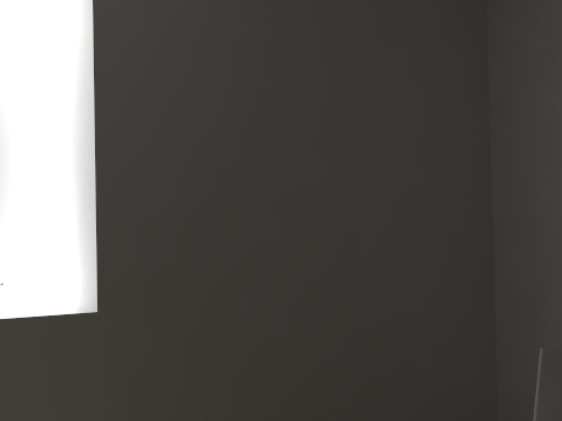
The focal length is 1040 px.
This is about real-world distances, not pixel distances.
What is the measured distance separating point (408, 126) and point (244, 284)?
1.10 m

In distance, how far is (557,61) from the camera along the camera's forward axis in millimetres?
4573

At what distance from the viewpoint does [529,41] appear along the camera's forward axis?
4710mm

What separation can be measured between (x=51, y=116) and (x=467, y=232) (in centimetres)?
197

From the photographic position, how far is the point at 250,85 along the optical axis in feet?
13.8

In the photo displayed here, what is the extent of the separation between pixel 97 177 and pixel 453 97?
1809 millimetres

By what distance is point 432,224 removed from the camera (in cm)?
472

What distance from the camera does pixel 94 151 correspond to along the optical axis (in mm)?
3839

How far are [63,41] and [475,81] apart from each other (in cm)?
192

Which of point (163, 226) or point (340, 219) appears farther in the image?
point (340, 219)

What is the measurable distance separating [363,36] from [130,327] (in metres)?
1.63

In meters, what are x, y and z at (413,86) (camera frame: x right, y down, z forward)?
(0.60, -0.56, 4.68)

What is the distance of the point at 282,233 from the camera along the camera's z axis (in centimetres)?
428

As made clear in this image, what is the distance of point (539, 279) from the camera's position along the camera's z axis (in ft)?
15.4

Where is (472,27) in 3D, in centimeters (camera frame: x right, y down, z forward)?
(90, -87, 488)

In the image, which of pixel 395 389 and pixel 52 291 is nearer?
pixel 52 291

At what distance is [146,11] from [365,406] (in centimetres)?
191

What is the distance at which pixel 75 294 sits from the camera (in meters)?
4.01

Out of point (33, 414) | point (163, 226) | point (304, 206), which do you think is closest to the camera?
point (33, 414)

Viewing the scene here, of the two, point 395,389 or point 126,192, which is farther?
point 395,389

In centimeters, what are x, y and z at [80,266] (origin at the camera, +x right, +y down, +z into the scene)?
(-76, 21, 396)

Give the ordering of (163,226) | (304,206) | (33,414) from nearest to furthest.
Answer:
(33,414), (163,226), (304,206)

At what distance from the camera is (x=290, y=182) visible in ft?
14.1
